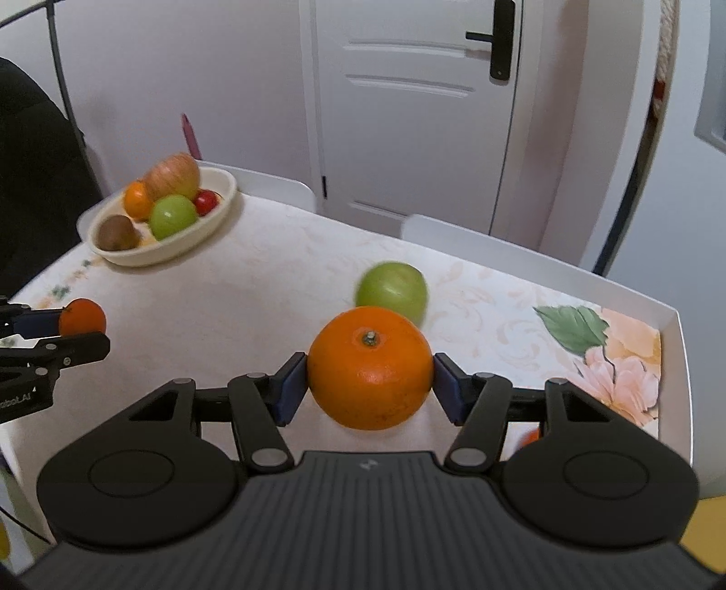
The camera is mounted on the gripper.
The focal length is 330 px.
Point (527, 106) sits 86 cm from the camera.
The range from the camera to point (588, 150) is 41 cm.
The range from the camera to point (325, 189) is 150 cm.
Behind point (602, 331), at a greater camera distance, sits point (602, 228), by 4 cm.
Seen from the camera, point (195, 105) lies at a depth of 84 cm.
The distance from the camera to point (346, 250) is 32 cm.
